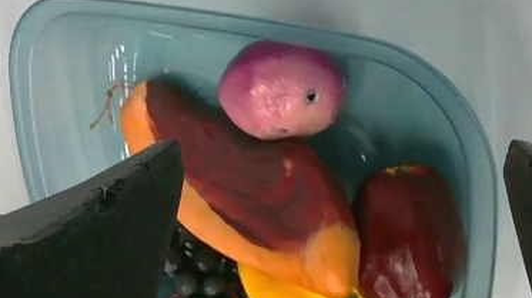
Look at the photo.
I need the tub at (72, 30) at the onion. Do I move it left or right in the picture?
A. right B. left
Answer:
A
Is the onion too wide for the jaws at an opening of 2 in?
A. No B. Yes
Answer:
B
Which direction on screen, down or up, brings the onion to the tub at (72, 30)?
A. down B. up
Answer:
B
